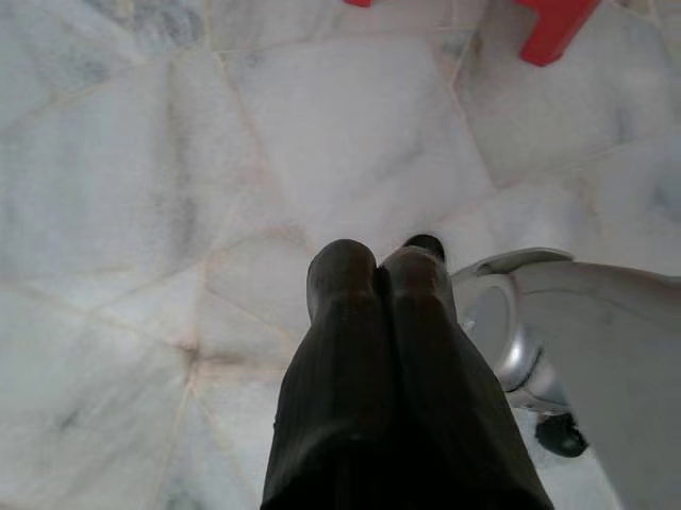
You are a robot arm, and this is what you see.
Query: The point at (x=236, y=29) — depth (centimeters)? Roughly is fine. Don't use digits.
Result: sixty-four centimetres
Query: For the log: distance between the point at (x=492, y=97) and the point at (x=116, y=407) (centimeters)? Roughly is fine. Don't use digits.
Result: seventy-four centimetres
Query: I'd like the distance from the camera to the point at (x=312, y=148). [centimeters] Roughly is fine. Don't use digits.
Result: sixty-four centimetres
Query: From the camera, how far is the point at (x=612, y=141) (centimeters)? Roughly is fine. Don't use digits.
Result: sixty-three centimetres
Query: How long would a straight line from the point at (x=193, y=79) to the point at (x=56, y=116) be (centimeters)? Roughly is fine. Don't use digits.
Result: twenty-two centimetres
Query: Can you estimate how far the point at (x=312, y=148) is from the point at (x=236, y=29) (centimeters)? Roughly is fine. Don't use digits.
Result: twenty-one centimetres
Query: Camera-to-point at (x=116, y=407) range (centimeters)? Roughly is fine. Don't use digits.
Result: sixty-six centimetres
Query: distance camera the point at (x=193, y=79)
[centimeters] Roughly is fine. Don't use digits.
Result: sixty-four centimetres
